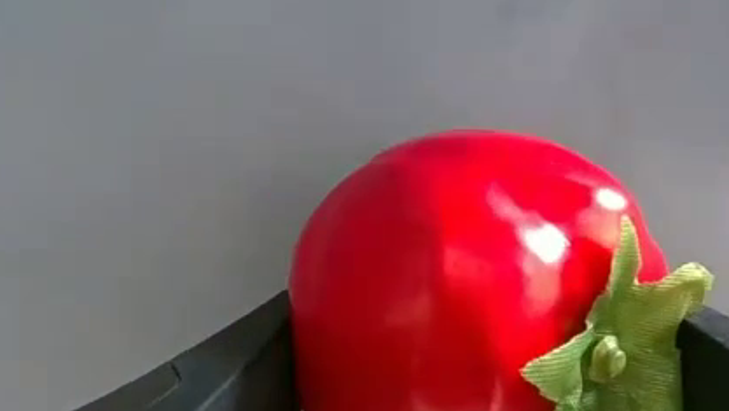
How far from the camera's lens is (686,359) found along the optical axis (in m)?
0.082

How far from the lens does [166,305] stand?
145 mm

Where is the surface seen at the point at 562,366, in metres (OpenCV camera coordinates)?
(0.028, 0.022, 0.076)

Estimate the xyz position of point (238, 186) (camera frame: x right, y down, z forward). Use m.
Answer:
(-0.031, -0.005, 0.150)

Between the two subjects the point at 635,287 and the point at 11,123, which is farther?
the point at 11,123

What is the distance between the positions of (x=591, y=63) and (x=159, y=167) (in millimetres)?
123

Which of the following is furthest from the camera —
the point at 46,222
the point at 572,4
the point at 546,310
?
the point at 572,4

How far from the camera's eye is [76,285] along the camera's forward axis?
143mm

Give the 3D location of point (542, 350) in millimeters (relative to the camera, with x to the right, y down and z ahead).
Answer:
(25, 20, 77)

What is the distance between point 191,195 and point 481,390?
0.096 m

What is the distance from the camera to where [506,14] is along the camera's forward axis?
0.533 feet

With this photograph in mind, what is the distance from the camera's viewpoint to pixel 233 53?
0.153 metres

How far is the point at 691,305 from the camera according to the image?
8.3cm

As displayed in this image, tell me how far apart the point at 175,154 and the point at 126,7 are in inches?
1.52

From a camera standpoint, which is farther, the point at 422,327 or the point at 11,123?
the point at 11,123

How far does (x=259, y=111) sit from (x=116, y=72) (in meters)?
0.035

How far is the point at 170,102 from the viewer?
0.150 metres

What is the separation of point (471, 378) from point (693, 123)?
133mm

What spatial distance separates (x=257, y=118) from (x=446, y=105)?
5.1cm

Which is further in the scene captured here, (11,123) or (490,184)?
(11,123)

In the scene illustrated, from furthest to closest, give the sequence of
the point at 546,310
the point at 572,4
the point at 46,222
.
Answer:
the point at 572,4 > the point at 46,222 > the point at 546,310

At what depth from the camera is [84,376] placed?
0.464 ft

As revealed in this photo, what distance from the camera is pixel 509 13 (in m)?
0.163
